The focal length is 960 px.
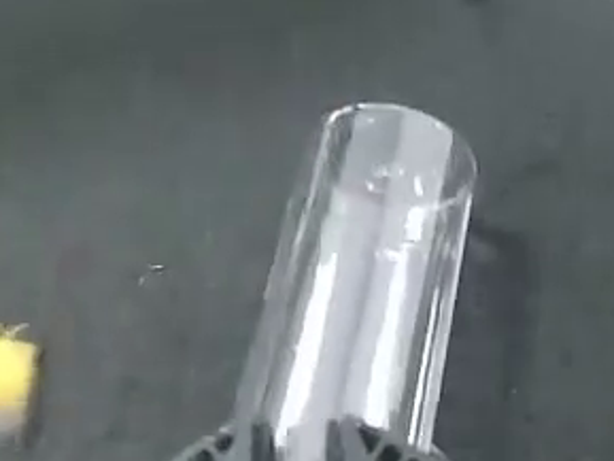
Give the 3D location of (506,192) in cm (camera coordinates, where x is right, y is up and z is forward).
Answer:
(5.2, 1.0, 24.9)

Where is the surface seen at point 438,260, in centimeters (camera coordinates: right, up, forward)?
(2.7, -0.6, 19.3)

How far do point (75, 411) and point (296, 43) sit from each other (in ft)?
0.426

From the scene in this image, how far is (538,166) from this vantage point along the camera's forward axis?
250 millimetres

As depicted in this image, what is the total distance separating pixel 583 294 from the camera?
225 mm

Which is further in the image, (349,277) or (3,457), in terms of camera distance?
(3,457)

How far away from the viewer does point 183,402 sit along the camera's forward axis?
0.242 meters

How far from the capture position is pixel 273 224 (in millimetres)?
266

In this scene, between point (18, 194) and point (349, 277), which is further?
point (18, 194)

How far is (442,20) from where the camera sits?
29.0cm

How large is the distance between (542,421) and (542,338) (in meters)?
0.021

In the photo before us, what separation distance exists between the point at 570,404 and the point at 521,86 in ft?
0.318

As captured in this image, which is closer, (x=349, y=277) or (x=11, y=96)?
(x=349, y=277)

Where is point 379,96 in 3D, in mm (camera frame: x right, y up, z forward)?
(21, 38, 280)

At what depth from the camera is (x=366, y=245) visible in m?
0.189

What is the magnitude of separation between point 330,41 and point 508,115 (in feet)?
0.215

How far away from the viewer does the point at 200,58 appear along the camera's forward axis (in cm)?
31.3

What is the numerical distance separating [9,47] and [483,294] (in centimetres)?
19.6

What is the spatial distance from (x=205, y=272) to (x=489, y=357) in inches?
3.28

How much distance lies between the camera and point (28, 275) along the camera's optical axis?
11.14 inches

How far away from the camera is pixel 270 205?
0.886ft
